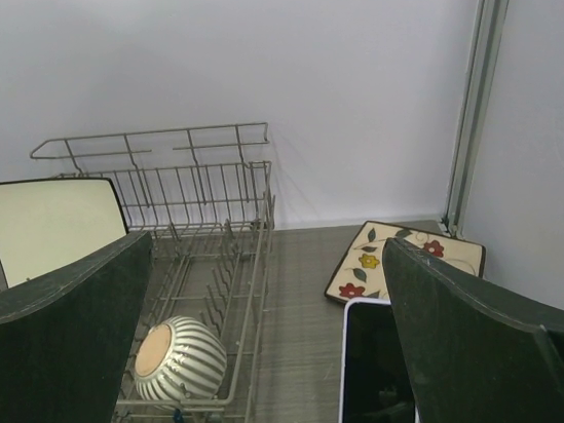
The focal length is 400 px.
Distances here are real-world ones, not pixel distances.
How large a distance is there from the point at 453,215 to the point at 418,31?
35.7cm

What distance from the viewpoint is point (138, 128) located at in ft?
2.361

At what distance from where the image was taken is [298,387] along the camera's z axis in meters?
0.525

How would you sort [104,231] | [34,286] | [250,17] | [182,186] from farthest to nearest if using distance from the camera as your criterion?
[182,186] > [250,17] > [104,231] > [34,286]

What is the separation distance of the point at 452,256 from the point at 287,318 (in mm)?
295

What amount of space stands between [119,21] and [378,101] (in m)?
0.444

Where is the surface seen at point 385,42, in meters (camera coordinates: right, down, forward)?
(0.166, -0.271, 0.637)

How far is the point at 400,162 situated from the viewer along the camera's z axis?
0.759 meters

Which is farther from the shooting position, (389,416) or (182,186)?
(182,186)

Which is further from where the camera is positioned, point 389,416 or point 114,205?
point 114,205

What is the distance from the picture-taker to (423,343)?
11.1 centimetres

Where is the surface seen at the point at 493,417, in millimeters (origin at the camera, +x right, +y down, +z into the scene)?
(40, 39, 78)

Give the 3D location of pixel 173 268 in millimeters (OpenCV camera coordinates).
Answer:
(-197, 102, 724)

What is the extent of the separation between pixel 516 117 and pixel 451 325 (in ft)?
1.913

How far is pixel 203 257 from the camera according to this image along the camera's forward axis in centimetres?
74.7

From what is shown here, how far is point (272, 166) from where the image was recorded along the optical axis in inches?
30.11

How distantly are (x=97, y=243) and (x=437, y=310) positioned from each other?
1.843 feet

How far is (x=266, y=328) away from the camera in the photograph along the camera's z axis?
607 mm

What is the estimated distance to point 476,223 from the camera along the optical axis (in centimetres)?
72.4

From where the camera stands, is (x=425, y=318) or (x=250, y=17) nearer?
(x=425, y=318)

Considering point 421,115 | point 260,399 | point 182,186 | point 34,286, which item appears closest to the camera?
point 34,286

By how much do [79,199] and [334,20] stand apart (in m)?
0.464

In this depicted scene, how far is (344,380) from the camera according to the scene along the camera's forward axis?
400 mm
